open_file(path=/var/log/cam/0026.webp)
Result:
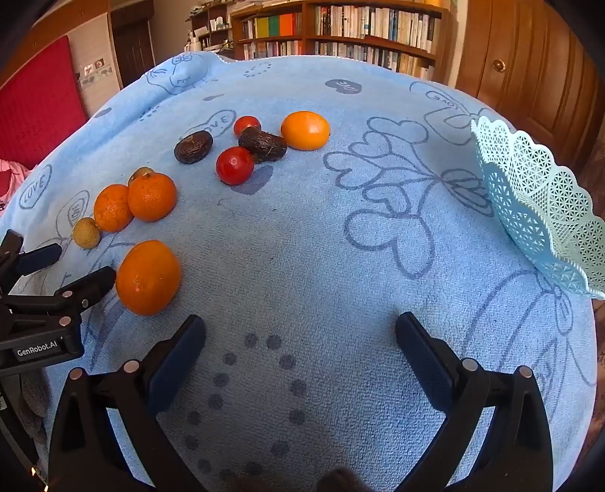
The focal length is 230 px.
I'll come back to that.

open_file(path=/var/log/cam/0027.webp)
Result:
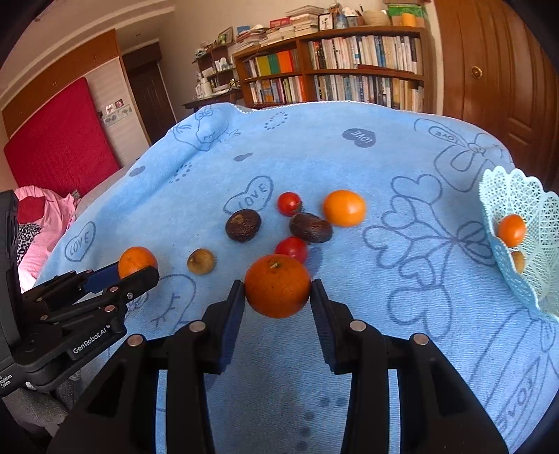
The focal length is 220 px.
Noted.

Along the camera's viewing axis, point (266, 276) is 4 inches out.
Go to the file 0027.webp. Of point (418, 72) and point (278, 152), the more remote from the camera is point (418, 72).
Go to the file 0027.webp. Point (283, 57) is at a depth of 49 inches.
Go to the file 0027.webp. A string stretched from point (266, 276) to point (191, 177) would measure 12 inches.
